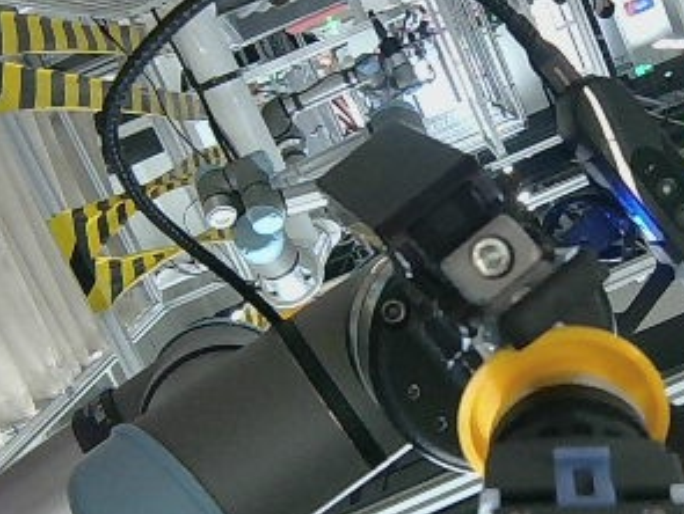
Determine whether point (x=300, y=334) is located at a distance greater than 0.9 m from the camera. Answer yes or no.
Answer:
no
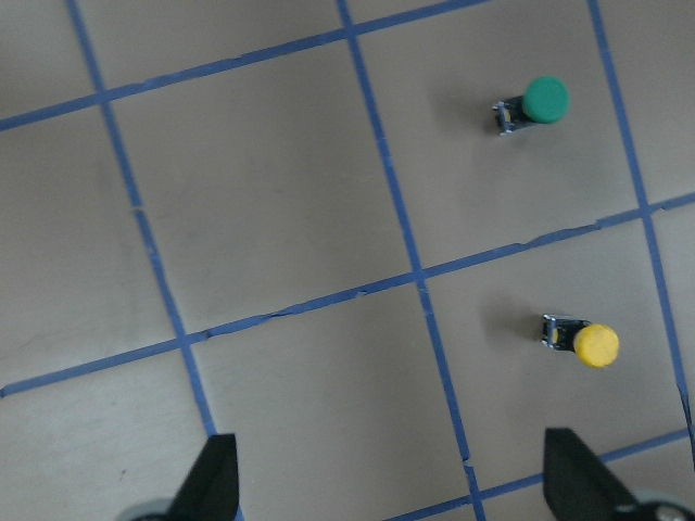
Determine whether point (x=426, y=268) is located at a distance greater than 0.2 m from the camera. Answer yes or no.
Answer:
yes
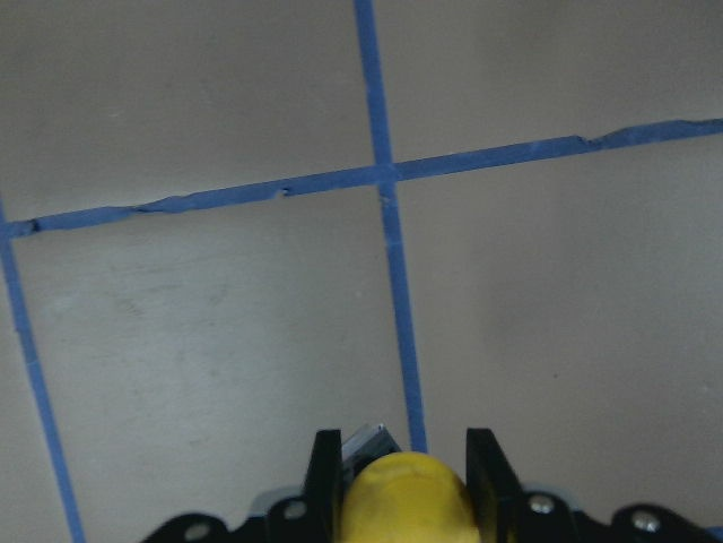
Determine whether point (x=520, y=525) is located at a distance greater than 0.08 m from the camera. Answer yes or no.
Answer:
yes
